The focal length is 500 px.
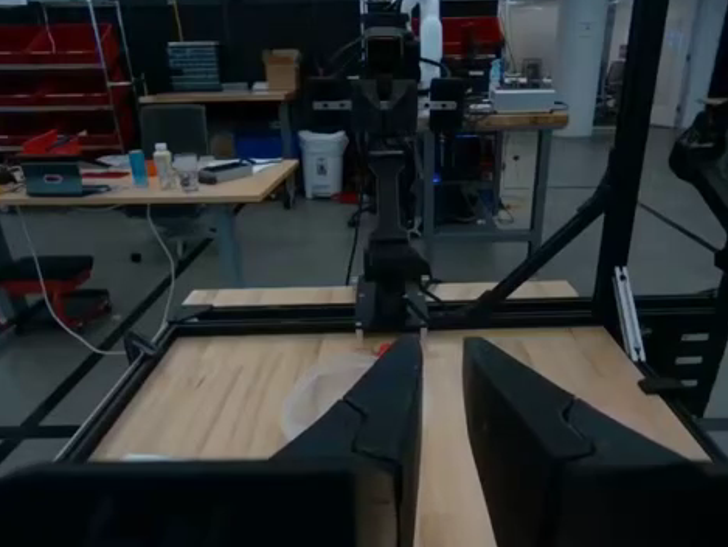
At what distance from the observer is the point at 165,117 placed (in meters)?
3.351

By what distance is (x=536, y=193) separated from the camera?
2412 millimetres

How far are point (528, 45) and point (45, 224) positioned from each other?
4688 millimetres

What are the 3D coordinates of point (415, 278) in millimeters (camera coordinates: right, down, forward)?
(87, 9, 836)

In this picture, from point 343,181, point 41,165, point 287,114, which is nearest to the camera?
point 41,165

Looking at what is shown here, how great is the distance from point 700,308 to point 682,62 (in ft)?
18.189

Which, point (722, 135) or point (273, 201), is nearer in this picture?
point (722, 135)

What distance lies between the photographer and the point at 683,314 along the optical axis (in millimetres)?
803

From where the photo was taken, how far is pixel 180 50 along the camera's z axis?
446.4 centimetres

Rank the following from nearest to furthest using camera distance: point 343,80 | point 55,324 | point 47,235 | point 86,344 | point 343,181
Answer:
point 343,80 < point 86,344 < point 55,324 < point 47,235 < point 343,181

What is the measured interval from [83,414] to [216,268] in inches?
54.97

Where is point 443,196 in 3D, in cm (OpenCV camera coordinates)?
(53.8, -51.6, 336.9)

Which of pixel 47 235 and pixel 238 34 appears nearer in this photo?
pixel 47 235

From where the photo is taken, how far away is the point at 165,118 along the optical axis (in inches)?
131.96

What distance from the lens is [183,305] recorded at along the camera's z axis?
3.121 feet

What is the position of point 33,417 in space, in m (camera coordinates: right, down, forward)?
(-1.281, 0.559, 2.018)

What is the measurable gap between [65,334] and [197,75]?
2.815m

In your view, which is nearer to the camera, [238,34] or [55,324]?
[55,324]

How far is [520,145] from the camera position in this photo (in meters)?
4.536

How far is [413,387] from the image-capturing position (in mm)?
78

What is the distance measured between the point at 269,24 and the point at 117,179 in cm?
283.9

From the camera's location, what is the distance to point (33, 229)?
4.024 meters

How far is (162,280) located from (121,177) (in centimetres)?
97.5
